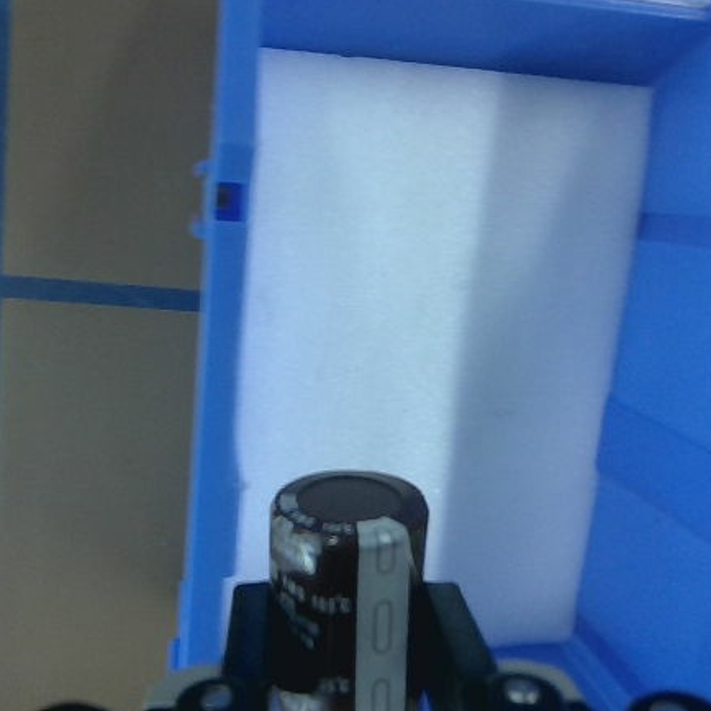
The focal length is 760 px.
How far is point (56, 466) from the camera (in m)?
0.353
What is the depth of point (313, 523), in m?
0.141
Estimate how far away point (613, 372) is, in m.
0.363
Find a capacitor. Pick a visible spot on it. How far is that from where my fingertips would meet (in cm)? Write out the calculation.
Where the fingertips would meet: pixel (346, 628), depth ≈ 16.0 cm
Capacitor: pixel (348, 529), depth ≈ 13.8 cm
Forward = object depth − fingertip depth = 13.8 − 16.0 = -2.2 cm
Right of the fingertips ≈ -0.1 cm
Down from the fingertips ≈ -2.6 cm
Straight-line distance = √(forward² + right² + down²) = √((-2.2)² + (-0.1)² + (-2.6)²) = 3.4 cm
